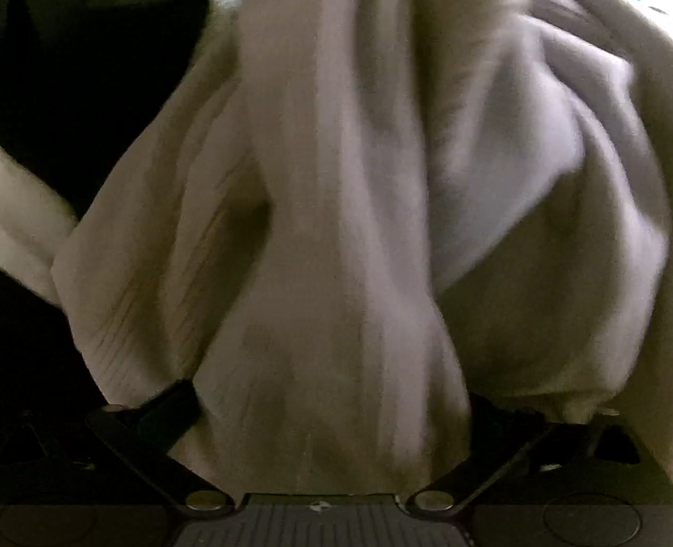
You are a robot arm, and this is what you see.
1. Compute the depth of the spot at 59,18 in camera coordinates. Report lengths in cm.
Roughly 11.7 cm
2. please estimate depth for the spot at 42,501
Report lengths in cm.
Roughly 4.9 cm
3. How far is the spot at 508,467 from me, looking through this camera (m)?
Roughly 0.071 m
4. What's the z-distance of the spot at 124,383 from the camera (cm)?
Roughly 12.0 cm
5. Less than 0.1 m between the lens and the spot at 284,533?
Yes
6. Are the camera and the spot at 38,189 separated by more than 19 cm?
No
